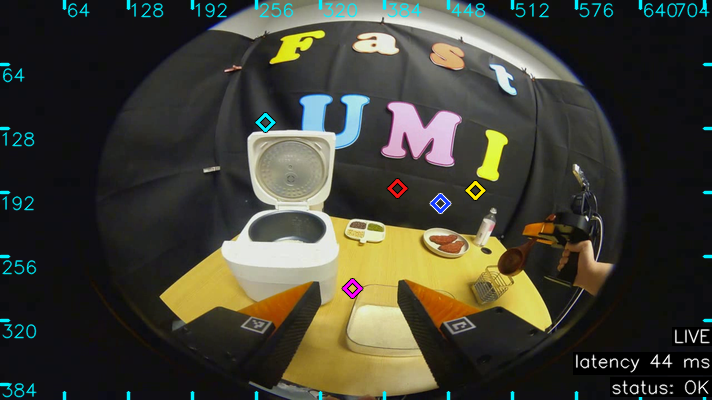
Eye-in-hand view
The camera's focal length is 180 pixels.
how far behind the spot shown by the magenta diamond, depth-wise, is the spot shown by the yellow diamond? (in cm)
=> 33.7
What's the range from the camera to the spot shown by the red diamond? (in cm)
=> 81.4
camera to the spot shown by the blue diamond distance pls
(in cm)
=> 81.0
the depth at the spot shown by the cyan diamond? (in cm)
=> 73.3
